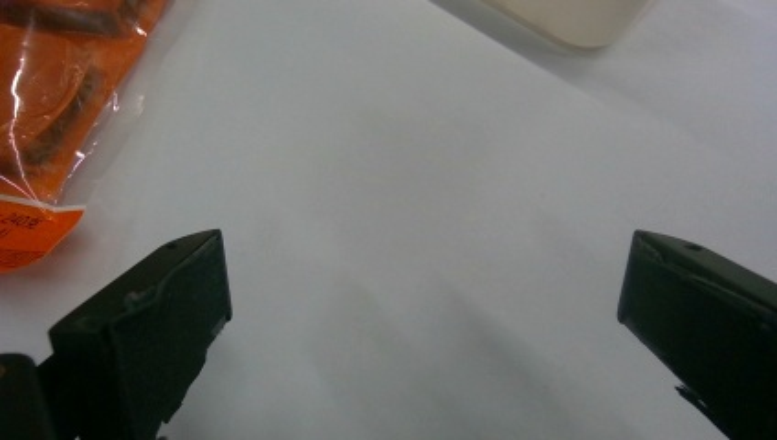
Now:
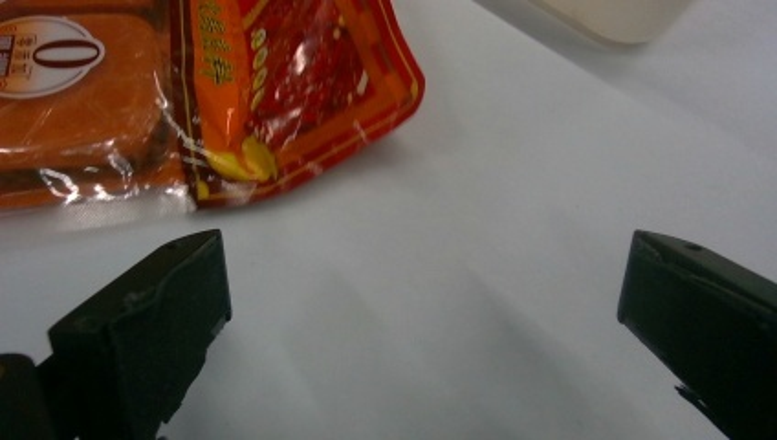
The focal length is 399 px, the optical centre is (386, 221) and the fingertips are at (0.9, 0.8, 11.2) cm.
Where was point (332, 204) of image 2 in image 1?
[312, 196]
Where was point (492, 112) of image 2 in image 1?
[459, 111]
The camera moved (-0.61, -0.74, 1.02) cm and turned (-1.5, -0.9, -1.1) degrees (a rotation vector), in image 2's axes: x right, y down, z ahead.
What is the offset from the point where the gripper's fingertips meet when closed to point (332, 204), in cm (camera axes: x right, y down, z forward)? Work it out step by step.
Match in image 1: (312, 196)
Lens distortion: small
Without the rotation = (312, 196) rotated by (1.5, 0.9, 1.1) degrees = (319, 184)
Disparity in y = 184 - 204 = -20 px
Pixels from centre = 184 - 221 = -37 px
Depth = (focal length * move down - pixels from centre * move ahead) / disparity = (399 * (-0.74) - (-37) * 1.02) / (-20) = (-295.26 - (-37.74)) / (-20) = -257.52 / (-20) = 12.9 cm
Right of the camera = (x - centre x) * depth / focal length = (332 - 386) * 12.9 / 399 = -1.7 cm
Down from the camera = (y - centre y) * depth / focal length = (204 - 221) * 12.9 / 399 = -0.5 cm
Offset = (right, down, depth) - fingertips = (-1.7, -0.5, 12.9) - (0.9, 0.8, 11.2) = (-2.6, -1.3, 1.7) cm
If I closed now, would that point be between the fingertips? no
